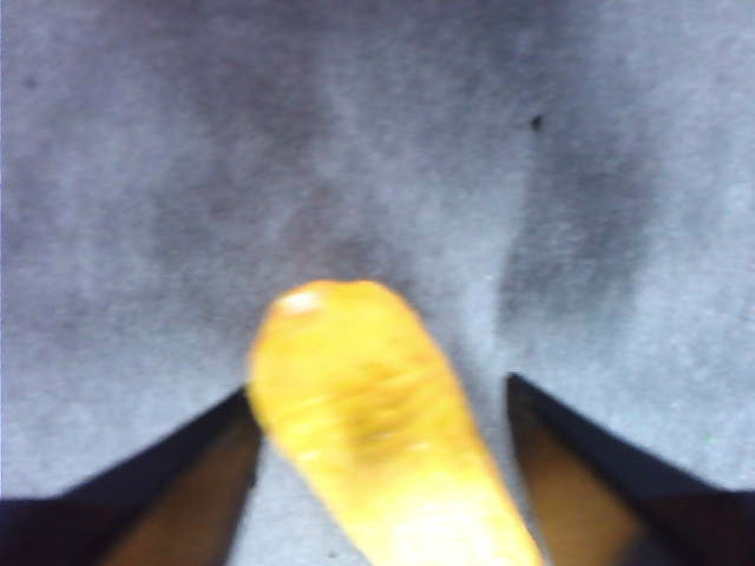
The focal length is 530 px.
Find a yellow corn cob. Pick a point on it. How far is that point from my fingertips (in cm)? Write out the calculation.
Where the fingertips would meet: pixel (386, 392), depth ≈ 13.3 cm
Yellow corn cob: pixel (355, 392), depth ≈ 11.9 cm
Ahead = object depth - fingertip depth = 11.9 - 13.3 = -1.4 cm
Right of the fingertips ≈ -0.7 cm
Down from the fingertips ≈ -0.3 cm
Straight-line distance = √(ahead² + right² + down²) = √((-1.4)² + (-0.7)² + (-0.3)²) = 1.6 cm
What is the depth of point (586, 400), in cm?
11.4
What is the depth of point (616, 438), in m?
0.11
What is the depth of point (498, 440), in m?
0.16
